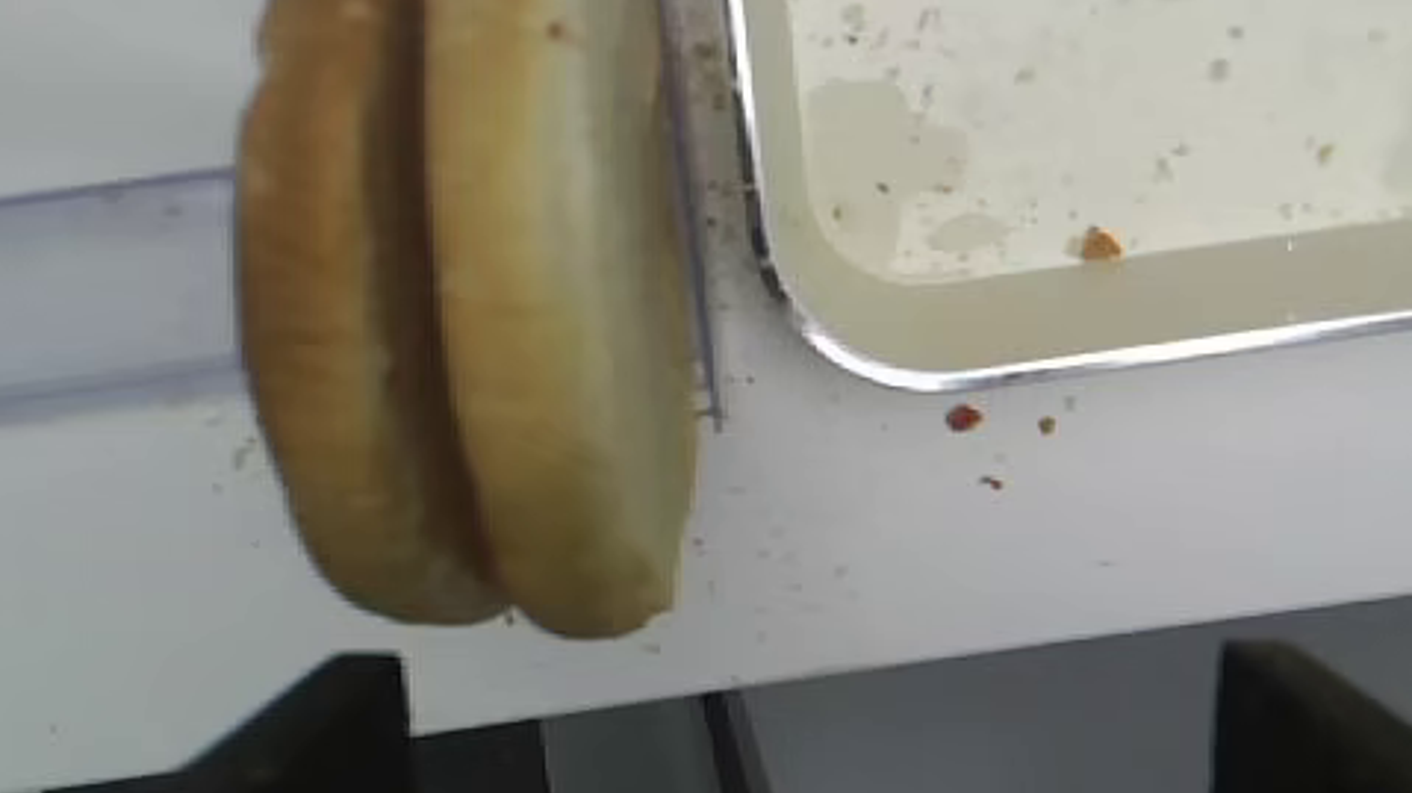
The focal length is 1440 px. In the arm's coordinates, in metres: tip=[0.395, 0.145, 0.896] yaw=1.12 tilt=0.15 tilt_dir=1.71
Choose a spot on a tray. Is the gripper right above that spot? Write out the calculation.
Tray: pixel (1375, 51)
Spot straight below the gripper: (713, 372)
Offset right in the image ≈ 0.105 m
Offset up in the image ≈ 0.051 m
Image right, in the arm's axes = (cos(yaw), sin(yaw)) = (cos(1.12), sin(1.12)) = (0.436, 0.900)
Image up, in the arm's axes = (-sin(yaw), cos(yaw)) = (-0.900, 0.436)
Move = offset right × image right + offset up × image up = 0.105 × (0.436, 0.900) + 0.051 × (-0.900, 0.436) = (0.000, 0.117) m
New position = tip + move = (0.395, 0.145) + (0.000, 0.117) = (0.395, 0.262) m
Distance to move = √(0.000² + 0.117²) = 0.117 m
Lined up (within 0.02 m)? 0.117 ≥ 0.02, so no
